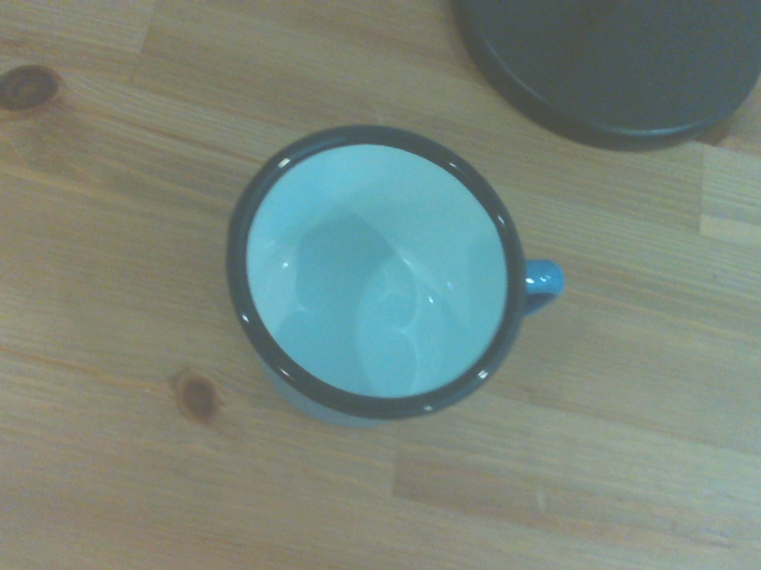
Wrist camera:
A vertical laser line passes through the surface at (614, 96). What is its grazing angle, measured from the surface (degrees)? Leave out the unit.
86
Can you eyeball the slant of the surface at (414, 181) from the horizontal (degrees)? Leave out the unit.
81
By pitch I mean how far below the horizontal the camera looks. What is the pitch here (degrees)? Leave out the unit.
71
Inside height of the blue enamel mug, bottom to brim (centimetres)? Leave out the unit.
7.6
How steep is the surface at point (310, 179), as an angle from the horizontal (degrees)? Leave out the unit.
84
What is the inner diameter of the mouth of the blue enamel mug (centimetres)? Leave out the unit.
8.2
